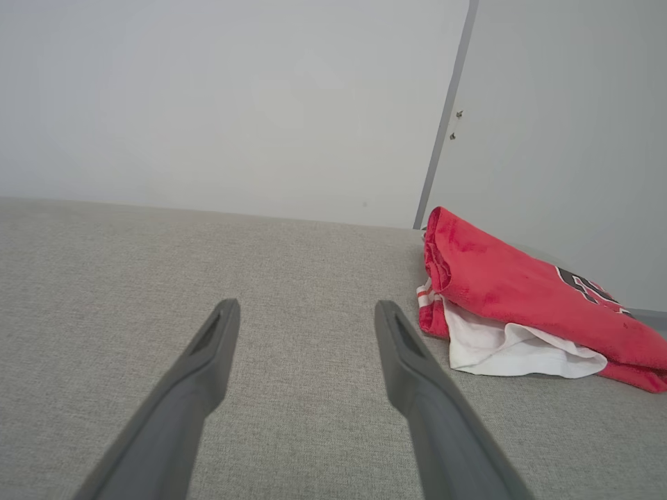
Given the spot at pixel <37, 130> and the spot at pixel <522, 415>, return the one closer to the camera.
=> spot at pixel <522, 415>
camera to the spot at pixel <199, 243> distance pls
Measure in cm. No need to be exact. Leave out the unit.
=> 35
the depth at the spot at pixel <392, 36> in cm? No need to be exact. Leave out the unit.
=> 53
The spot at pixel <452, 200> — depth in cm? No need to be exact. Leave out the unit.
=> 75
